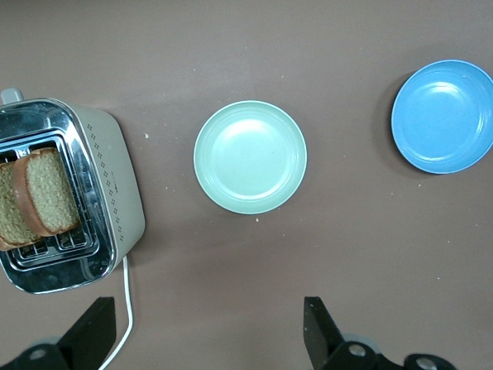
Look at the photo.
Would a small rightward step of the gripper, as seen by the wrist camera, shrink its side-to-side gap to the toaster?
No
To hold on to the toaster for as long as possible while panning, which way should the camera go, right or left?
Left
